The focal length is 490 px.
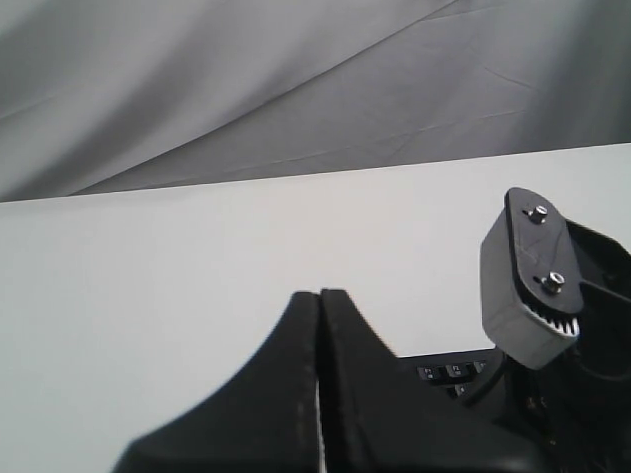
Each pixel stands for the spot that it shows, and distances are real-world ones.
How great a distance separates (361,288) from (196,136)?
655 millimetres

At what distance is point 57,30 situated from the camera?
822 mm

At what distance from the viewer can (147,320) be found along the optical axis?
16.62 inches

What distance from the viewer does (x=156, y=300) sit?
44.3 cm

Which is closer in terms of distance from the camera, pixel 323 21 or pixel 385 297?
pixel 385 297

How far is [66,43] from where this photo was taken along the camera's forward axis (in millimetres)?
835

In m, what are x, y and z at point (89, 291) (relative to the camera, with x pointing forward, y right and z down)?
(0.459, -0.208, 0.050)

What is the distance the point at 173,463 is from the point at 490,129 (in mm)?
1119

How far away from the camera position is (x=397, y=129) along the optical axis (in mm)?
1041

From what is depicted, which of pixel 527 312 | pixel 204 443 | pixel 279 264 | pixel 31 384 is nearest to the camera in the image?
pixel 204 443

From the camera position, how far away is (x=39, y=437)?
0.331 meters

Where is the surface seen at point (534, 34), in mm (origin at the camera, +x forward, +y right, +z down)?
(967, 433, -400)

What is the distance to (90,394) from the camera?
359mm

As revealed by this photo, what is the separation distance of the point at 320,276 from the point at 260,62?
599mm

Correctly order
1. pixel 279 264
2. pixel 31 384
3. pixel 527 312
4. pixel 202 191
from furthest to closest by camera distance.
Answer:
pixel 202 191 → pixel 279 264 → pixel 31 384 → pixel 527 312

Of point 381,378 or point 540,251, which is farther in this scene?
point 540,251

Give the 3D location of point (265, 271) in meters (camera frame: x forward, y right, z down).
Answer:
(0.468, -0.047, 0.033)

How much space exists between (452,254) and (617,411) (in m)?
0.319

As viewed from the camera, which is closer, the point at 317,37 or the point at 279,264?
the point at 279,264

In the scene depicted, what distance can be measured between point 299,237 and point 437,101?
0.645 metres

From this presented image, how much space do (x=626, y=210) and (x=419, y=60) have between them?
565 millimetres

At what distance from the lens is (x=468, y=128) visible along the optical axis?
3.482ft

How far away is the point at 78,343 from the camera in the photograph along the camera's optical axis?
1.323 ft
